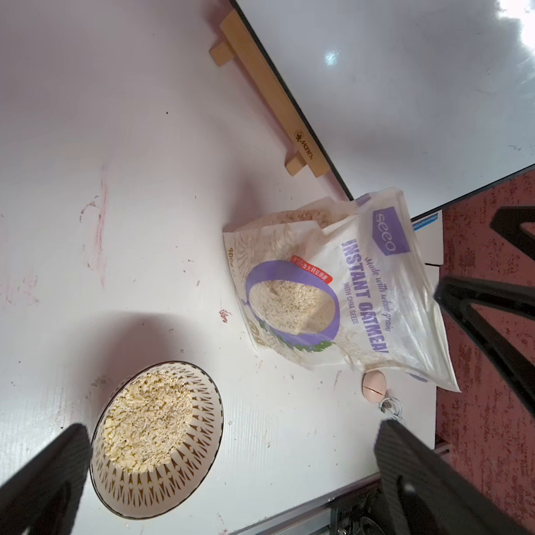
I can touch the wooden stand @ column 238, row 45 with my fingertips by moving 5mm to the right, 139mm up and 319mm forward.
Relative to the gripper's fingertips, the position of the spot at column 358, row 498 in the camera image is lower.
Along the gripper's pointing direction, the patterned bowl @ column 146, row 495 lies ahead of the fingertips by 81mm.
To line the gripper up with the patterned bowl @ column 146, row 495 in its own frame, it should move 73mm to the left and 186mm down.
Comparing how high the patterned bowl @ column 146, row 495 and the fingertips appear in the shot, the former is lower.
